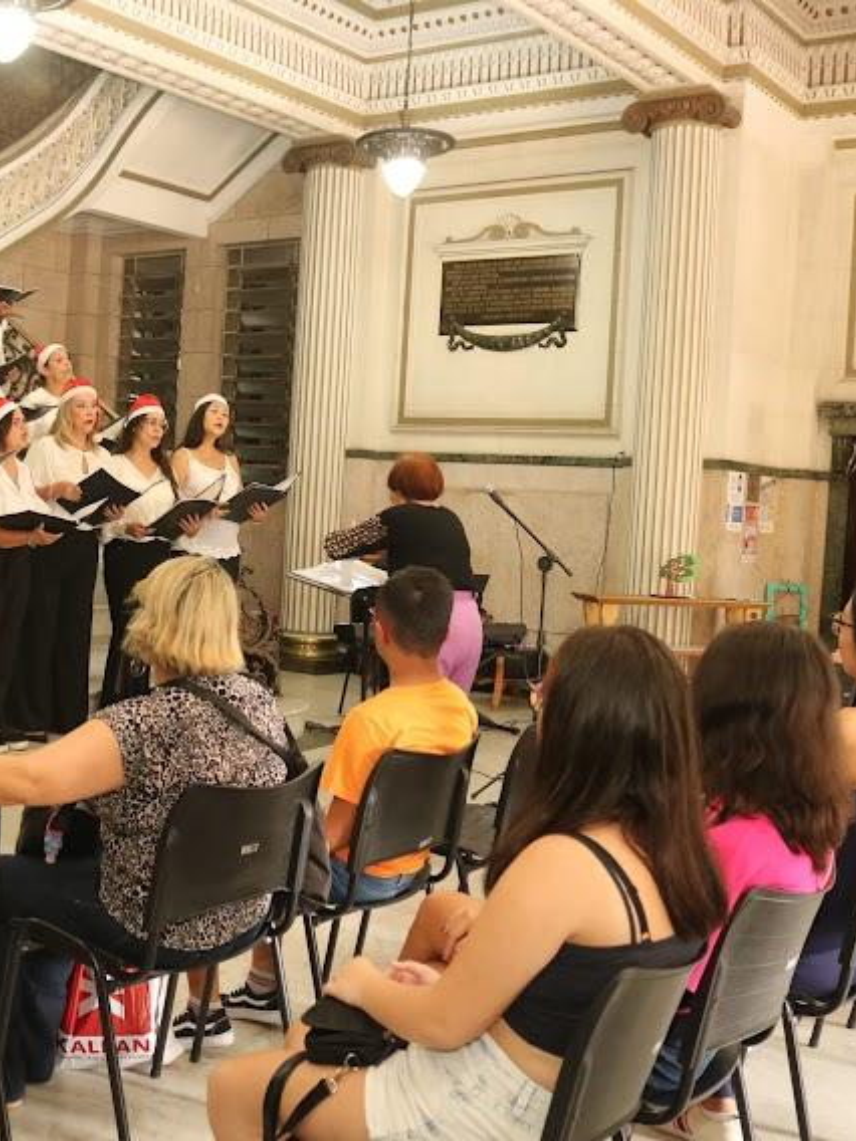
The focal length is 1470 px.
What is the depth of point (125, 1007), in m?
3.22
